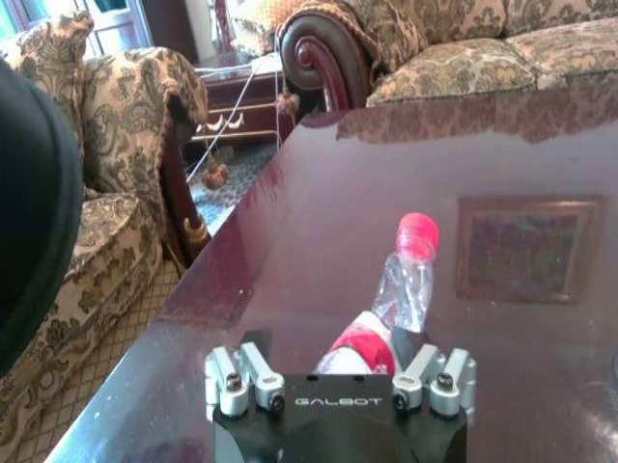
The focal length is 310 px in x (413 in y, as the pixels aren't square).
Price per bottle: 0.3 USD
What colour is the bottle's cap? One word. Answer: Red
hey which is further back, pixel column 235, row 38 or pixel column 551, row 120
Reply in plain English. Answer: Farther: pixel column 235, row 38
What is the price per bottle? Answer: The price per bottle is 0.3 USD.
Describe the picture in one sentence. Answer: A robot gripper is over a glossy dark table with a plastic bottle lying on it, with patterned sofas and armchairs around.
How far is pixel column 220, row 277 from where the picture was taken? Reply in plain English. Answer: 37.1 cm from the camera.
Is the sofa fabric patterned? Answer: Yes, the sofa fabric is patterned.
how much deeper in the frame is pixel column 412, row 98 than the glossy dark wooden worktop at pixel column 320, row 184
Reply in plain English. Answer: Approximately 54.9 cm.
